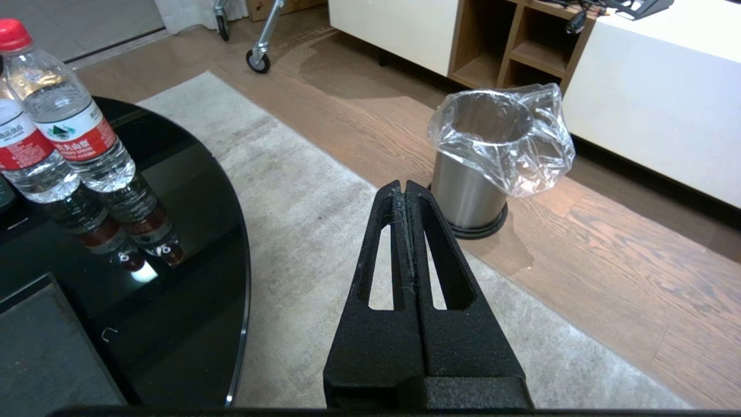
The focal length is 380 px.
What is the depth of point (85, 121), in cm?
42.4
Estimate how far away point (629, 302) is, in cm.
87.5
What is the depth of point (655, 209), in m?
1.05
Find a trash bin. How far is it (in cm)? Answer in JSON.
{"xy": [498, 132], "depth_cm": 93.8}
